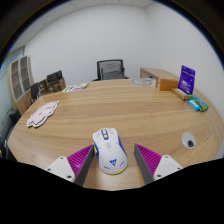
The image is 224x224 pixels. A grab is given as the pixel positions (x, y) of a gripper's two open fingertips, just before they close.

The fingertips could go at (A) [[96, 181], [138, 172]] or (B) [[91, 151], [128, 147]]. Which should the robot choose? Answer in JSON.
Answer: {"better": "B", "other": "misses"}

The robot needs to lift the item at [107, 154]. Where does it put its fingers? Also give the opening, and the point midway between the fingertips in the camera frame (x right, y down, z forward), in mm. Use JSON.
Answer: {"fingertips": [[90, 154], [127, 146]], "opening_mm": 87, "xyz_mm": [-6, 90, 185]}

